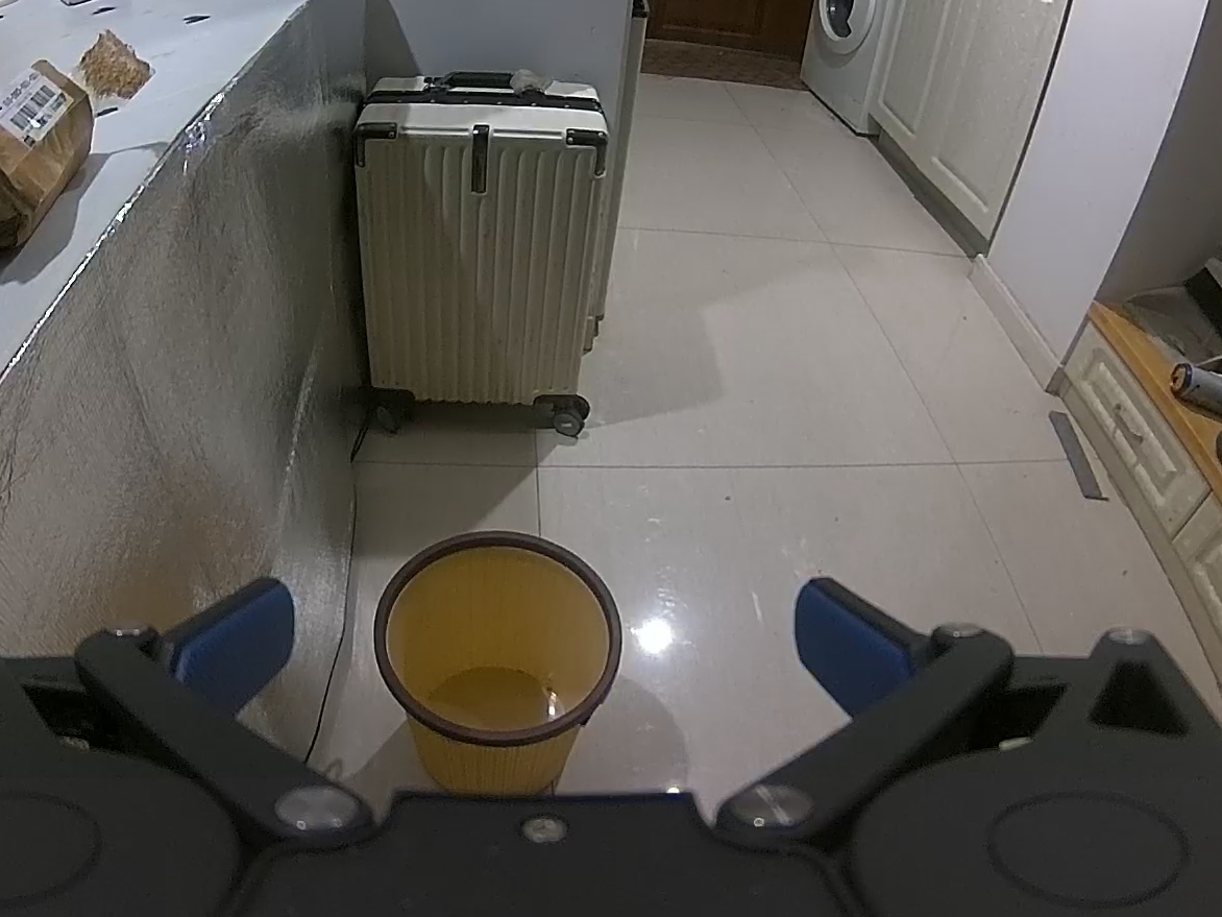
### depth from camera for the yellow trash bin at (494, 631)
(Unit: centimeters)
92.0 cm.

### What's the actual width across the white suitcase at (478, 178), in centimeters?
34.2 cm.

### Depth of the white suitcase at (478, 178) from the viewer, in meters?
1.015 m.

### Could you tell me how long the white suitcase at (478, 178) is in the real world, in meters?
0.524 m.

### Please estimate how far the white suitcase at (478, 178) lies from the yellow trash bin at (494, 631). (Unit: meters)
0.588 m.

